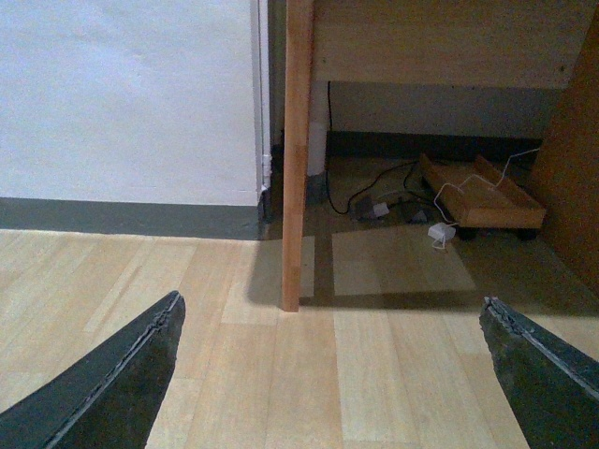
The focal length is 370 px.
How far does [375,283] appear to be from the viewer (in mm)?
930

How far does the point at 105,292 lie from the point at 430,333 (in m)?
0.748

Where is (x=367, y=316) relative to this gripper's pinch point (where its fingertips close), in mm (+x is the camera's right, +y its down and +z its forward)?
(143, 172, 732)

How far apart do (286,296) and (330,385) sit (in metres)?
0.197

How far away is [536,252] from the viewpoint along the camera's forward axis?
107.9 centimetres

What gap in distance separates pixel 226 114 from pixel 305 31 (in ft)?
1.238

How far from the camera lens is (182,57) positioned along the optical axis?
2.721 ft

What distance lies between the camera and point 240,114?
898 mm

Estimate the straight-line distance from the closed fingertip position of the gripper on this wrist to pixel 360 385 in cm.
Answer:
64.2

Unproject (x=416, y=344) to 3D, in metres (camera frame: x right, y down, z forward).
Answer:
(0.240, 0.236, 0.766)

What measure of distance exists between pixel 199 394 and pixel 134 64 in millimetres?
710

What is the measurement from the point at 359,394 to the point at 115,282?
629mm

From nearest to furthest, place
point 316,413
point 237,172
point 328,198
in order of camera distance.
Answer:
point 316,413
point 237,172
point 328,198

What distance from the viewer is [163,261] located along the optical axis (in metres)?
0.971

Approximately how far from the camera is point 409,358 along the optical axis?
73.4 cm

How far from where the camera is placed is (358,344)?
0.763 m

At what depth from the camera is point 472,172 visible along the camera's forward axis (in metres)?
1.290

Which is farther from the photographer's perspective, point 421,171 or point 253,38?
point 421,171

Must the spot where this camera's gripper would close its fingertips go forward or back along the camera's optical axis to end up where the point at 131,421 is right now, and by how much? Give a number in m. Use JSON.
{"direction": "back", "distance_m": 0.025}

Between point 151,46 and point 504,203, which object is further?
point 504,203

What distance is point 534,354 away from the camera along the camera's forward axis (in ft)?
0.263

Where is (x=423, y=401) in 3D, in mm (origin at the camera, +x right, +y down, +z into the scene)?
(218, 302, 651)

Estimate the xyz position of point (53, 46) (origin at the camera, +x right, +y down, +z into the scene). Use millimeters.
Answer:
(-533, -399, 803)

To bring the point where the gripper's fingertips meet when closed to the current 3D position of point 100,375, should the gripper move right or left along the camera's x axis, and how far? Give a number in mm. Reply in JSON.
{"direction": "left", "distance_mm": 46}

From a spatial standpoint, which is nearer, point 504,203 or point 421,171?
point 504,203

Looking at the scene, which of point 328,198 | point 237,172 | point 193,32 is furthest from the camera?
point 328,198

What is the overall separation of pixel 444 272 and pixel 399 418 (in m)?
0.463
